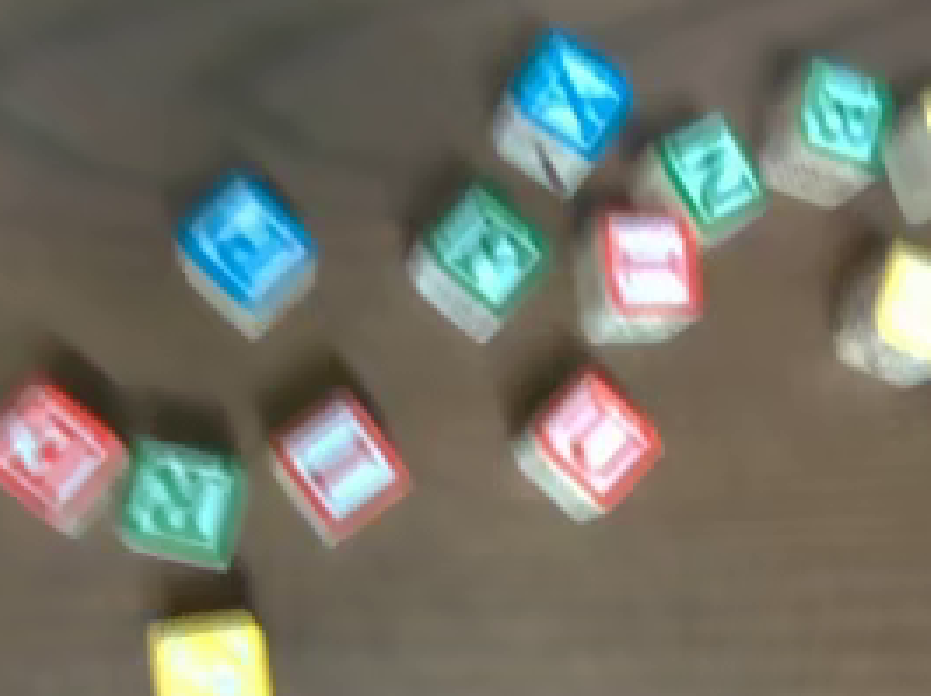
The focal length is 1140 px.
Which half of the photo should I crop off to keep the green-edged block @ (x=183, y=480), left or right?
right
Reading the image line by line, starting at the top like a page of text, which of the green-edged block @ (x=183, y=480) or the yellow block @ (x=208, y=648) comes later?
the yellow block
